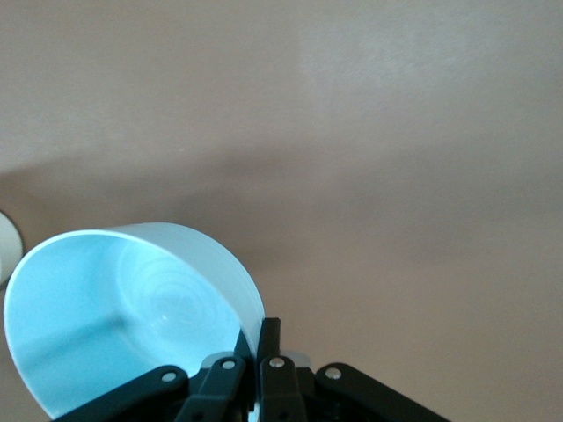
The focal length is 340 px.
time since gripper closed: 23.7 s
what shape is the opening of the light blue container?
round
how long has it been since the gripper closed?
It's been 23.7 s since the gripper closed.
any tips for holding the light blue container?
Pinch its wall near the rim with a gentle grip so it doesn't bend or slip.
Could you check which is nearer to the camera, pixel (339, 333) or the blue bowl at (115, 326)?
The blue bowl at (115, 326).
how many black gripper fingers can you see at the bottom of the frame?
There are two black gripper fingers in view.
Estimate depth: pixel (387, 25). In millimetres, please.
The depth is 303 mm.
